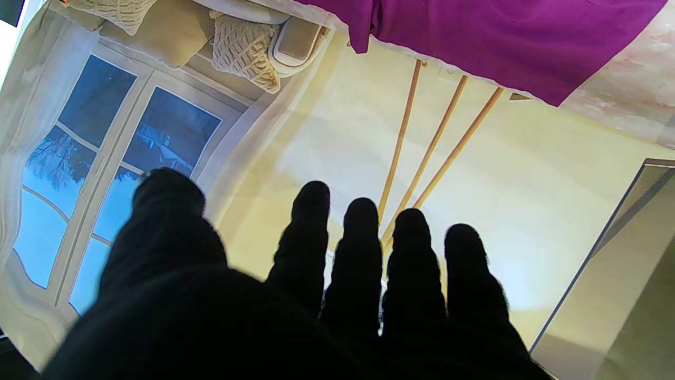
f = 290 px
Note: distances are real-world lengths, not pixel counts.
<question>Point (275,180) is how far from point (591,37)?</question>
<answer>Approx. 55.7 cm.</answer>
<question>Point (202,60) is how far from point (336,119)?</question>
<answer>Approx. 41.4 cm.</answer>
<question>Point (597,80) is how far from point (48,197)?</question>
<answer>Approx. 120.9 cm.</answer>
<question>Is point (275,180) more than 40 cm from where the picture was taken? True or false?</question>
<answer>True.</answer>
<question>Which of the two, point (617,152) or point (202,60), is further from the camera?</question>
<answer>Point (202,60).</answer>
